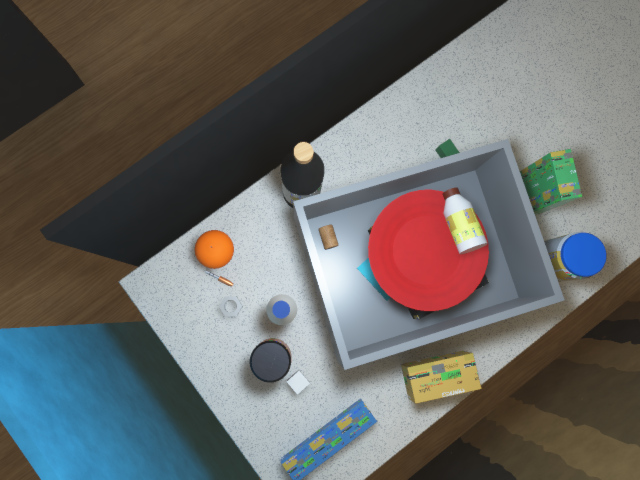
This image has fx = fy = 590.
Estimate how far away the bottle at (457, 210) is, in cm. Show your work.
True span ≈ 12.0 cm
Edges: (449, 189), (474, 250)
Span in pixels = √((474 − 449)² + (250 − 189)²) = 66 px
Distance from the camera = focal length × true span / span in pixels = 590 × 12.0 / 66 = 107.3 cm
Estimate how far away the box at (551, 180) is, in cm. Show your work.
True span ≈ 9.3 cm
Edges: (544, 157), (560, 205)
Span in pixels = √((560 − 544)² + (205 − 157)²) = 51 px
Distance from the camera = focal length × true span / span in pixels = 590 × 9.3 / 51 = 107.6 cm
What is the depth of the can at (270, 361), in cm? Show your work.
True span ≈ 7.5 cm
Edges: (256, 376), (286, 345)
Span in pixels = √((286 − 256)² + (376 − 345)²) = 43 px
Distance from the camera = focal length × true span / span in pixels = 590 × 7.5 / 43 = 102.9 cm
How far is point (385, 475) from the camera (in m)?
2.006
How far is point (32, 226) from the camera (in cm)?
206.0
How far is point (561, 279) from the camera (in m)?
1.123
